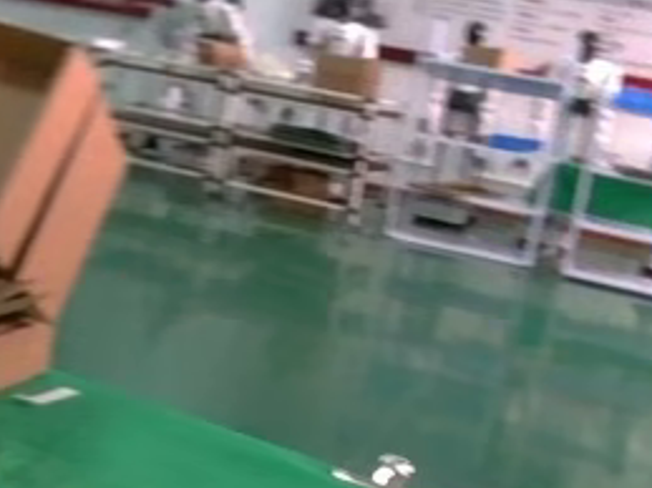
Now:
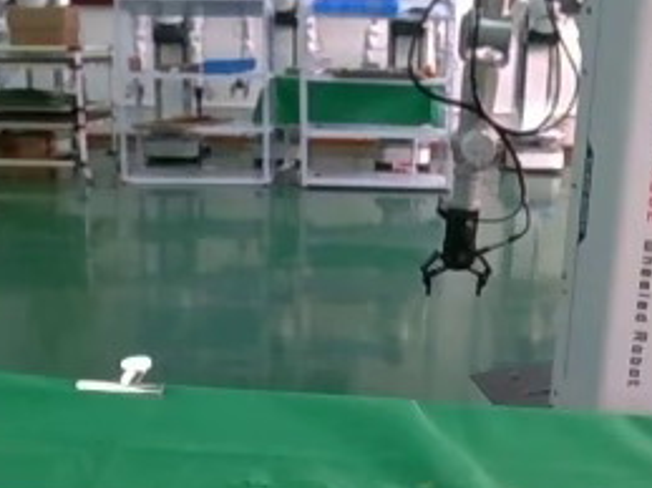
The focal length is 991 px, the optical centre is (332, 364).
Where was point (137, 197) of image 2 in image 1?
[395, 252]
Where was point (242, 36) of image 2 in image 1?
[534, 116]
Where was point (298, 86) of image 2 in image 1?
[579, 176]
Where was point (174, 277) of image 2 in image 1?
[413, 339]
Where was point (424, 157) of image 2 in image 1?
out of view
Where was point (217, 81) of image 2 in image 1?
[499, 155]
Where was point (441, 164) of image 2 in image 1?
out of view
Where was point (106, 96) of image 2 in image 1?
[389, 150]
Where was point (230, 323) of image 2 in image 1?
[462, 400]
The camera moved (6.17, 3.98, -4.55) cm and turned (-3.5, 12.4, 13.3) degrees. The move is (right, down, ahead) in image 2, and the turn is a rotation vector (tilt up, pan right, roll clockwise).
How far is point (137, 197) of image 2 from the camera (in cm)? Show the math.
In image 1: (395, 252)
Lens distortion: small
Without the rotation = (395, 252) rotated by (3.5, -12.4, -13.3) degrees = (145, 202)
Parallax in x = 145 - 137 = 8 px, too small to triangulate
Depth by eye: about 519.6 cm
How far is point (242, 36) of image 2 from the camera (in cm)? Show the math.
In image 1: (534, 116)
Lens distortion: small
Without the rotation = (534, 116) rotated by (3.5, -12.4, -13.3) degrees = (251, 39)
Parallax in x = 251 - 242 = 9 px, too small to triangulate
Depth by eye: about 538.6 cm
